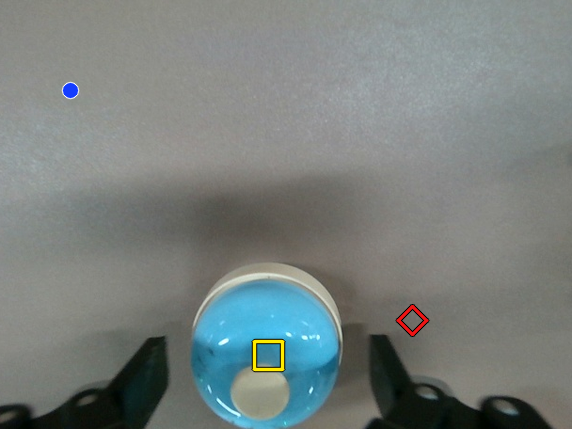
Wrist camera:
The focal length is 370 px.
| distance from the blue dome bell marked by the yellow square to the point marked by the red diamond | 0.07 m |
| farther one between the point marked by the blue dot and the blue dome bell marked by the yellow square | The point marked by the blue dot |
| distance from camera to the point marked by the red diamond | 0.16 m |
